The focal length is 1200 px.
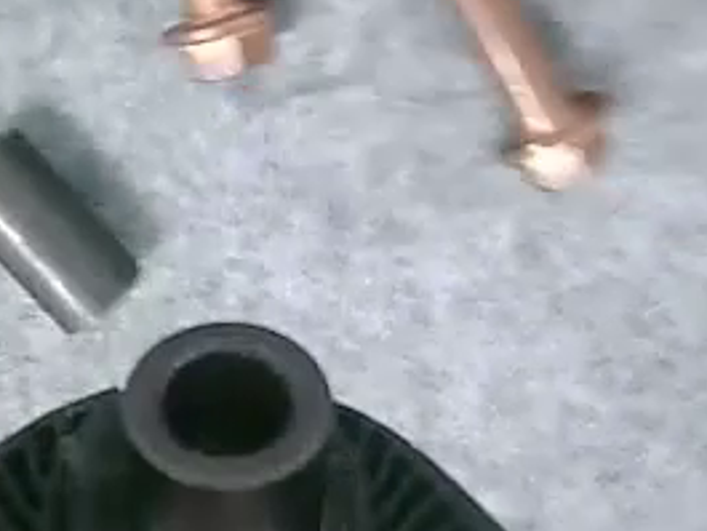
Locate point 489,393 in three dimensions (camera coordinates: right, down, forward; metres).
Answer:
(0.026, 0.025, 0.235)

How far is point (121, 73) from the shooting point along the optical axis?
207mm

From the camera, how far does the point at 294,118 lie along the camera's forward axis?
0.211 m

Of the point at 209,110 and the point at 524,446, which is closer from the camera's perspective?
the point at 209,110

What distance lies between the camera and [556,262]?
0.224m

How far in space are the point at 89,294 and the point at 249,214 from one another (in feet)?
0.108

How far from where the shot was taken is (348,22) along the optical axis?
0.204 m

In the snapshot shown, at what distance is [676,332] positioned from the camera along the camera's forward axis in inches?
9.09

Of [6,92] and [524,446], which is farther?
[524,446]

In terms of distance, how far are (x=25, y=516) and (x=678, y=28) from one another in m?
0.146

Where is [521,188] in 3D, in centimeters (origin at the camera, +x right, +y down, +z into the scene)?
(3.0, -1.4, 21.8)

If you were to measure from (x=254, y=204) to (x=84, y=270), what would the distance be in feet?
0.110

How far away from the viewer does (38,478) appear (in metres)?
0.109

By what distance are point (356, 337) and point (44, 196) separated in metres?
0.065

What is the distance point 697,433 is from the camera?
0.240 m

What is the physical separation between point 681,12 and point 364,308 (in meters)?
0.077

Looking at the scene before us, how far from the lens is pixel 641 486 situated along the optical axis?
9.63 inches

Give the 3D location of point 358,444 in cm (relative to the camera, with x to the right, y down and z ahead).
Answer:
(0.0, 1.7, 11.7)

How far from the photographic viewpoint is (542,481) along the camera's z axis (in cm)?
24.4

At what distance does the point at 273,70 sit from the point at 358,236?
35 millimetres
